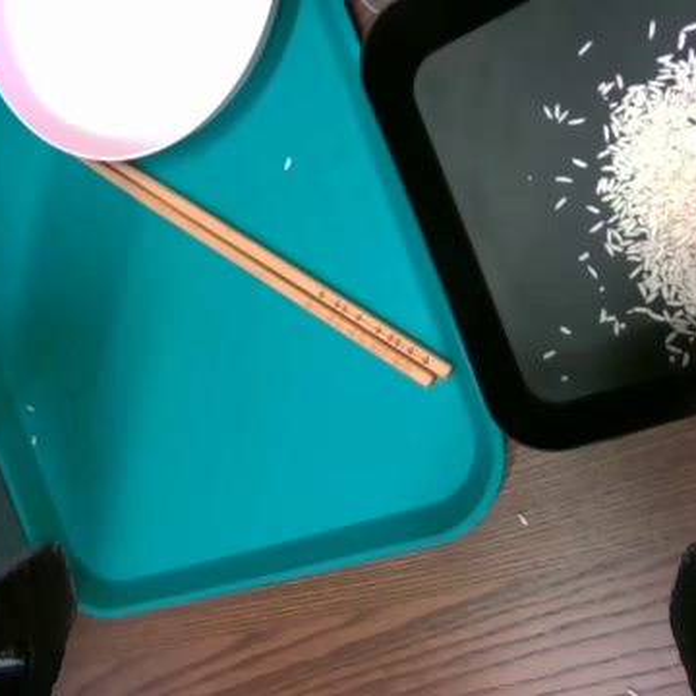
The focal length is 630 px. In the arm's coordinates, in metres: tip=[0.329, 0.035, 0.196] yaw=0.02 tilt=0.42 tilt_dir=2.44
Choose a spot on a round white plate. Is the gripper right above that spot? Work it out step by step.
Round white plate: pixel (115, 70)
Where the gripper would land: (514, 357)
Gap right in the picture ≈ -0.209 m
Gap up in the picture ≈ 0.141 m
Picture right, in the arm's axes = (cos(yaw), sin(yaw)) = (cos(0.02), sin(0.02)) = (1.000, 0.020)
Picture up, in the arm's axes = (-sin(yaw), cos(yaw)) = (-0.020, 1.000)
Move = gap right · picture right + gap up · picture up = -0.209 · (1.000, 0.020) + 0.141 · (-0.020, 1.000) = (-0.212, 0.137) m
Goal = tip + move = (0.329, 0.035) + (-0.212, 0.137) = (0.117, 0.172) m
Length of the move = √((-0.212)² + 0.137²) = 0.252 m
Lined up (within 0.02 m)? 0.252 ≥ 0.02, so no
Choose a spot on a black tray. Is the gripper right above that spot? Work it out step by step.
Black tray: pixel (505, 250)
Where the gripper would land: (514, 357)
Gap right in the picture ≈ -0.005 m
Gap up in the picture ≈ 0.048 m
Picture right, in the arm's axes = (cos(yaw), sin(yaw)) = (cos(0.02), sin(0.02)) = (1.000, 0.020)
Picture up, in the arm's axes = (-sin(yaw), cos(yaw)) = (-0.020, 1.000)
Move = gap right · picture right + gap up · picture up = -0.005 · (1.000, 0.020) + 0.048 · (-0.020, 1.000) = (-0.006, 0.048) m
Goal = tip + move = (0.329, 0.035) + (-0.006, 0.048) = (0.323, 0.083) m
Length of the move = √((-0.006)² + 0.048²) = 0.048 m
Lined up (within 0.02 m)? 0.048 ≥ 0.02, so no
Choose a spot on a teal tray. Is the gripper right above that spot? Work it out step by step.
Teal tray: pixel (244, 461)
Where the gripper would land: (514, 357)
Gap right in the picture ≈ -0.141 m
Gap up in the picture ≈ -0.065 m
Picture right, in the arm's axes = (cos(yaw), sin(yaw)) = (cos(0.02), sin(0.02)) = (1.000, 0.020)
Picture up, in the arm's axes = (-sin(yaw), cos(yaw)) = (-0.020, 1.000)
Move = gap right · picture right + gap up · picture up = -0.141 · (1.000, 0.020) + (-0.065) · (-0.020, 1.000) = (-0.140, -0.068) m
Goal = tip + move = (0.329, 0.035) + (-0.140, -0.068) = (0.189, -0.033) m
Length of the move = √((-0.140)² + (-0.068)²) = 0.156 m
Lined up (within 0.02 m)? 0.156 ≥ 0.02, so no
